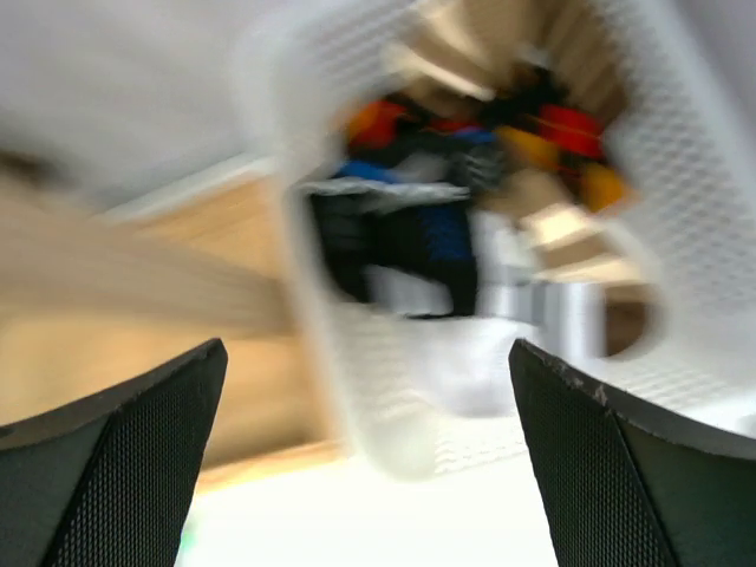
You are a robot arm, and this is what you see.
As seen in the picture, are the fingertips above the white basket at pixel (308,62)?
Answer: no
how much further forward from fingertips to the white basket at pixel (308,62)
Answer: 0.28 meters
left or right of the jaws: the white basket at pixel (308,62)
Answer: left
